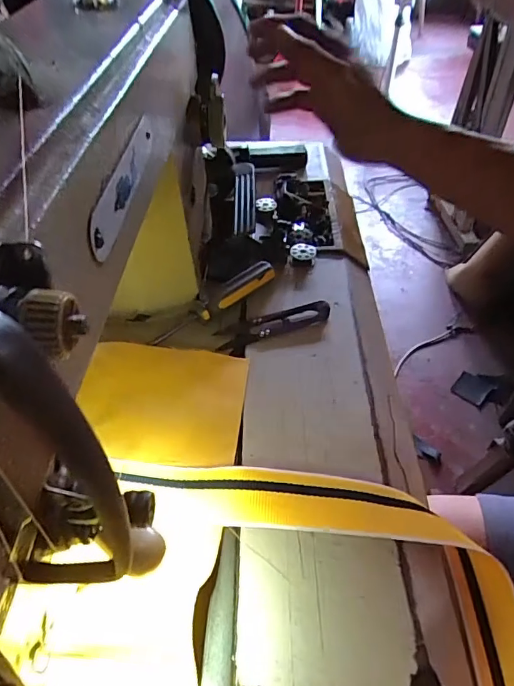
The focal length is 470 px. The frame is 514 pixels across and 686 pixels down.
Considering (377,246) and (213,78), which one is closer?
(213,78)

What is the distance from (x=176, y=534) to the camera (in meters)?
0.280

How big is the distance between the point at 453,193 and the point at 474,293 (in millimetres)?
1258

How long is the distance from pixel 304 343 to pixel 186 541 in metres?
0.181

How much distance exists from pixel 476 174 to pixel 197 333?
279 millimetres

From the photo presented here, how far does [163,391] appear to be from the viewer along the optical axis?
1.138 ft

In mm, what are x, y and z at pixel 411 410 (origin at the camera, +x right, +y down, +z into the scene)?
(415, 182, 1272)

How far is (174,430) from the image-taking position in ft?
1.084

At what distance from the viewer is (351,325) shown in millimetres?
410

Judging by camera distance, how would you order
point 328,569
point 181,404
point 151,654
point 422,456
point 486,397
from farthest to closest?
point 486,397 > point 422,456 > point 181,404 > point 328,569 > point 151,654

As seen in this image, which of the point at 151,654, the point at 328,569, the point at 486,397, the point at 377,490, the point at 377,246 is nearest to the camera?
the point at 151,654

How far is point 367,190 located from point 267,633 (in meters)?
2.048

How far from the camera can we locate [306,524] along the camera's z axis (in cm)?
27.4

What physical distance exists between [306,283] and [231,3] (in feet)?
3.975

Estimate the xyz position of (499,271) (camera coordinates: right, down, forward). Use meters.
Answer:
(0.796, -0.235, 1.560)

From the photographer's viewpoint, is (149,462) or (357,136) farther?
(357,136)

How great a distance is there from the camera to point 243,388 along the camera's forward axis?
354 mm

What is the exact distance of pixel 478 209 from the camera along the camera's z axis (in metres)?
0.434

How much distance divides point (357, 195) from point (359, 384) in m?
1.872

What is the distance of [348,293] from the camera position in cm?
44.0

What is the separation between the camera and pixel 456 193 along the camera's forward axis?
43.0 centimetres

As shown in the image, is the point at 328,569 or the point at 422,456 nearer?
the point at 328,569

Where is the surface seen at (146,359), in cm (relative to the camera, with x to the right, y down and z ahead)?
(-8.5, 1.3, 36.6)
